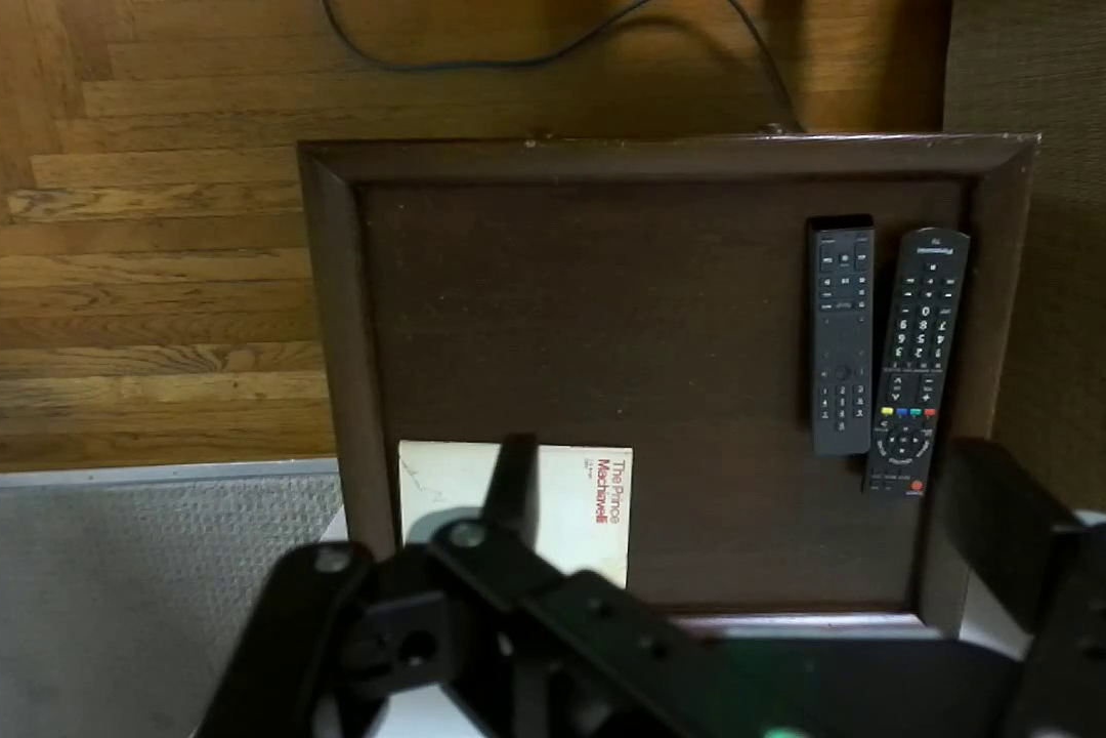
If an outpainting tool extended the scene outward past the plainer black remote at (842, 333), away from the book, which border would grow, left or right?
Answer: Right.
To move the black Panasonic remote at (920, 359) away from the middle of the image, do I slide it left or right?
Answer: Right.
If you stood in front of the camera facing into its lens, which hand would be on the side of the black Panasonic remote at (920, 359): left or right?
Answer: Left.
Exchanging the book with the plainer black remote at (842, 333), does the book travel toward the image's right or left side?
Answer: Right.
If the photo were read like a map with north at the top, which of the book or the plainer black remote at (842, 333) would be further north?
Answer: The plainer black remote.
